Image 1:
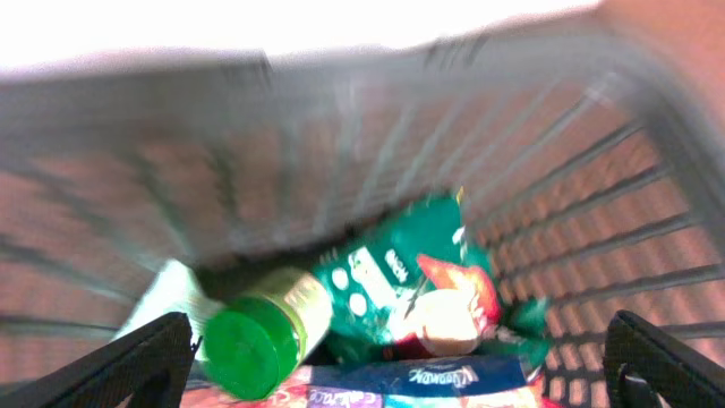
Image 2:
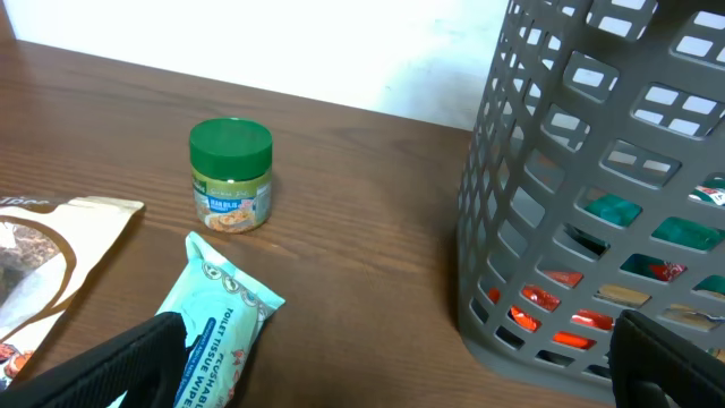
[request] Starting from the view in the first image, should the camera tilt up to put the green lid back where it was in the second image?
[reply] no
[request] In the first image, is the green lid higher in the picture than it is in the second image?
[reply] no
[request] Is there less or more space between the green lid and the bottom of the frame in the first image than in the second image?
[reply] less
